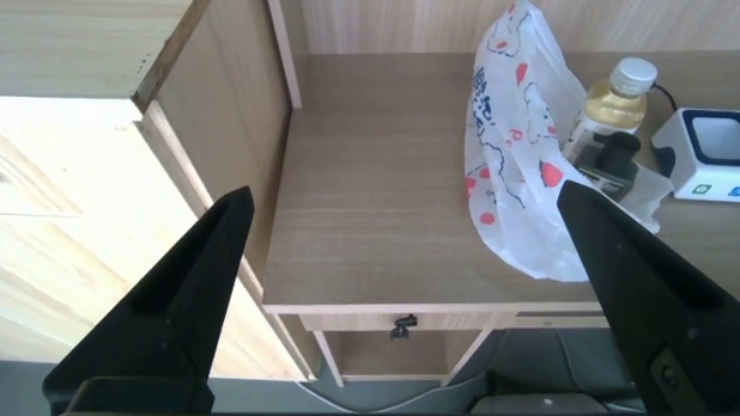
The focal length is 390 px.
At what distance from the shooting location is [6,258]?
1.583 feet

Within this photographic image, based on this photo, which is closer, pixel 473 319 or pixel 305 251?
pixel 305 251

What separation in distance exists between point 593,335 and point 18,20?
135.0 centimetres

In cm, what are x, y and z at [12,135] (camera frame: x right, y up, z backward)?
(-27.0, 5.5, -30.1)

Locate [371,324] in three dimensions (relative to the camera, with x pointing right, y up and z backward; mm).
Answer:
(0, -162, -552)

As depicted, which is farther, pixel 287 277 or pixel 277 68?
pixel 277 68

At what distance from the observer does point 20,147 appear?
1.021 feet

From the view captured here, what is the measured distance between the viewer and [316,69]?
70.8 centimetres

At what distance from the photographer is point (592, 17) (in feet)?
2.249

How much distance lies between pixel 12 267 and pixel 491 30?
2.319 feet

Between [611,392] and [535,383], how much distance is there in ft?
0.645

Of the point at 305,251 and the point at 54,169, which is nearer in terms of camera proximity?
the point at 54,169

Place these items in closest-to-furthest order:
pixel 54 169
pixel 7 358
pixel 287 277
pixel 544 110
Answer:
pixel 54 169
pixel 544 110
pixel 287 277
pixel 7 358

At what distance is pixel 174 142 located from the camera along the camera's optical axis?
1.069ft

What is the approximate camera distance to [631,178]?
0.442 meters

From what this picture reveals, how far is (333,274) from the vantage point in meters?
0.480

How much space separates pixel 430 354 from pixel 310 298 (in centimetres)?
65.2

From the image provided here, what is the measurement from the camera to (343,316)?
0.530m

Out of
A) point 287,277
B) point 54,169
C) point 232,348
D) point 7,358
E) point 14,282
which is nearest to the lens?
point 54,169

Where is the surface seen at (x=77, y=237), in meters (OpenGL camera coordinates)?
(-0.317, -0.032, -0.428)

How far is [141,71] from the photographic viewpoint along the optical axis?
286mm

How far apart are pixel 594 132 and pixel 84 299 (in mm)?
729

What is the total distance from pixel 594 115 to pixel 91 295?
27.74 inches
